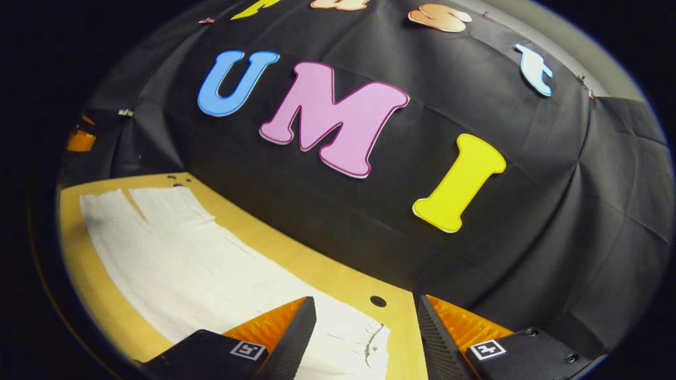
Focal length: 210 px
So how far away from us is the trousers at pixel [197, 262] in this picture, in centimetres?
approx. 33.9 centimetres
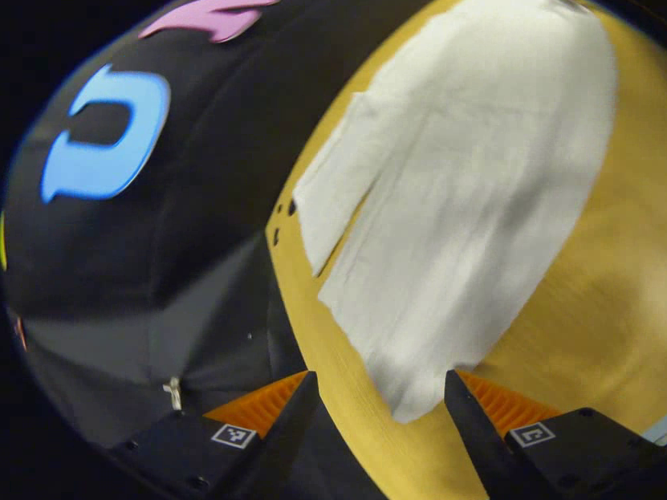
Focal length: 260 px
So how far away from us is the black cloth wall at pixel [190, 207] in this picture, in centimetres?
approx. 54.0 centimetres
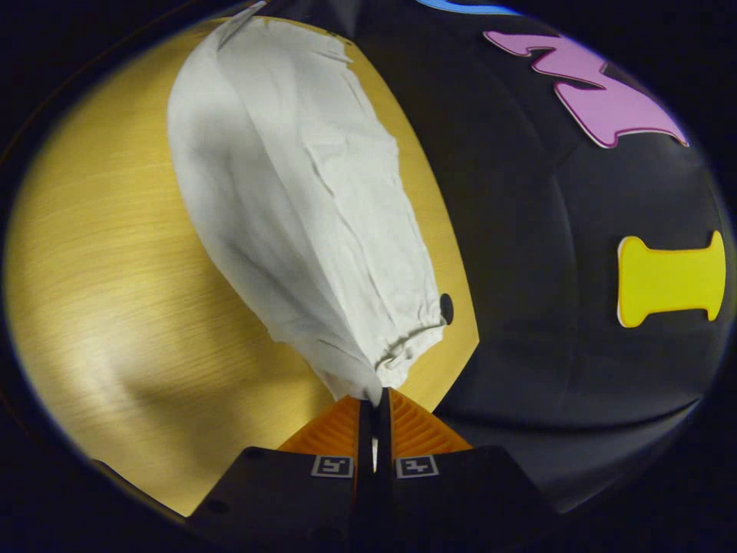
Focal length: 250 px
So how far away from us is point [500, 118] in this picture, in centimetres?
approx. 30.6 centimetres
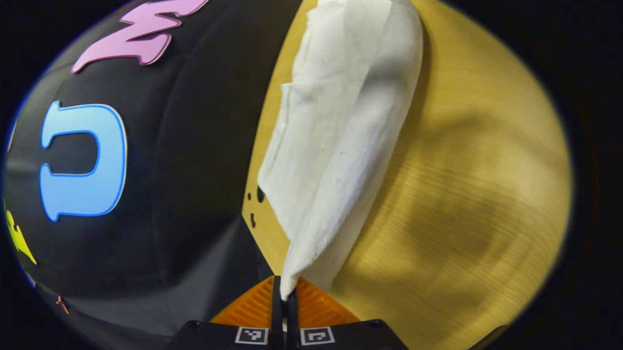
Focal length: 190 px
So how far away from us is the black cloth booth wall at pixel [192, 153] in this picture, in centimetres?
approx. 41.6 centimetres
